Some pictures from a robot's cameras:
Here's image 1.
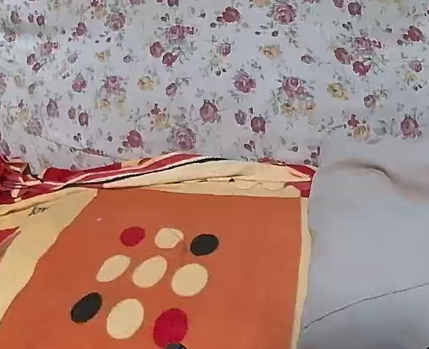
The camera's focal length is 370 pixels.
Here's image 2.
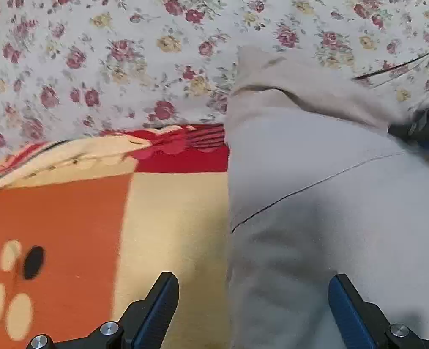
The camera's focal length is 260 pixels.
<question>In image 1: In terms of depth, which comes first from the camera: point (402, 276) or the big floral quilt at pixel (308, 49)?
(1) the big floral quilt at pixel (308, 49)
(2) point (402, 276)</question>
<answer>(2) point (402, 276)</answer>
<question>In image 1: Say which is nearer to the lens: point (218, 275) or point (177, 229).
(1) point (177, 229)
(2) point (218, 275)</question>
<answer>(2) point (218, 275)</answer>
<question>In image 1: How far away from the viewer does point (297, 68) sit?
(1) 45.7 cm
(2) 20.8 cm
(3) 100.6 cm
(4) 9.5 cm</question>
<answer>(1) 45.7 cm</answer>
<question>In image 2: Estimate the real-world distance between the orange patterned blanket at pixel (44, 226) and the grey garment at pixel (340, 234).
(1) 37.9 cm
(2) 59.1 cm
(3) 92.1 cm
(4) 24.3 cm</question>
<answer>(4) 24.3 cm</answer>
